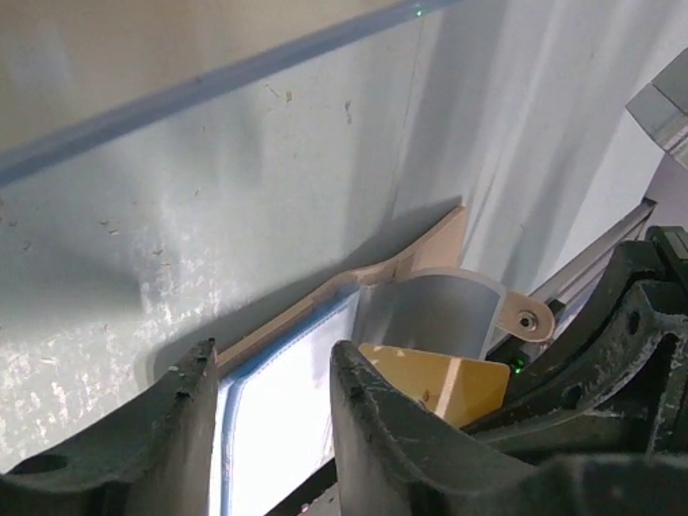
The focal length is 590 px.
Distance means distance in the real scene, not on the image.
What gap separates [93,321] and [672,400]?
160 millimetres

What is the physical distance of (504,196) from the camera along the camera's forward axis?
11.74 inches

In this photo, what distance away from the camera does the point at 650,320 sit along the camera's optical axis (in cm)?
16.8

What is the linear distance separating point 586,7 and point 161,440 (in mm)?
260

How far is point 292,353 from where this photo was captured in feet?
0.65

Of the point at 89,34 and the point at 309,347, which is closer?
the point at 89,34

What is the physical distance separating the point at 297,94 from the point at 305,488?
0.657 ft

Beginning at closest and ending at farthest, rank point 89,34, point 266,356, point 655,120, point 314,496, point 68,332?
point 89,34
point 68,332
point 655,120
point 266,356
point 314,496

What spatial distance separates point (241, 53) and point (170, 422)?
8.2 cm

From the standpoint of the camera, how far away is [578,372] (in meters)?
0.20

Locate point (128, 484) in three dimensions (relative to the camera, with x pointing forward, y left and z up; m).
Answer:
(0.059, 0.023, -0.024)

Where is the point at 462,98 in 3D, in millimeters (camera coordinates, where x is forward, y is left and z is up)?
(218, -42, 57)

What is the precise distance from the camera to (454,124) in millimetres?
222

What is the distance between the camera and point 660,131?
0.16 meters

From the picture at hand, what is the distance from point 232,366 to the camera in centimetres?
17.9

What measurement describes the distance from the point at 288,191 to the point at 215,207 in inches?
1.03

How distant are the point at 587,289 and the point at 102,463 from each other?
0.53 meters

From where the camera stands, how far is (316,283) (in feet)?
0.65

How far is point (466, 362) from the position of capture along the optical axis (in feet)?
0.69

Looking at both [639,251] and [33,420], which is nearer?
[33,420]

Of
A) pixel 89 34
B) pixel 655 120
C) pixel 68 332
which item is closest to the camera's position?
pixel 89 34

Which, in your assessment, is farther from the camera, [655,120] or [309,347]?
[309,347]

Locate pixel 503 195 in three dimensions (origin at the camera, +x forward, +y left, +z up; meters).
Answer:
(0.297, -0.076, 0.030)
